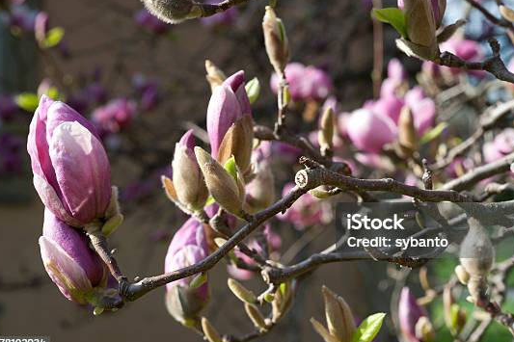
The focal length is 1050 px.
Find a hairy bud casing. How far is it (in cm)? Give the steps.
Position in the image: (275, 40)
Edge pixels: (268, 7), (282, 73)
Size in pixels = √((282 - 268)² + (73 - 7)²) = 67 px
Real size ≈ 3.2 cm
Distance from the camera = focal length × real size / size in pixels = 1050 × 3.2 / 67 = 50.1 cm
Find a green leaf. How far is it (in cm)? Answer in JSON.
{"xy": [366, 330], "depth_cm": 44.7}
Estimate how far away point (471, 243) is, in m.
0.425
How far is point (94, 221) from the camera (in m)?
0.414
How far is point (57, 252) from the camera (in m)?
0.401
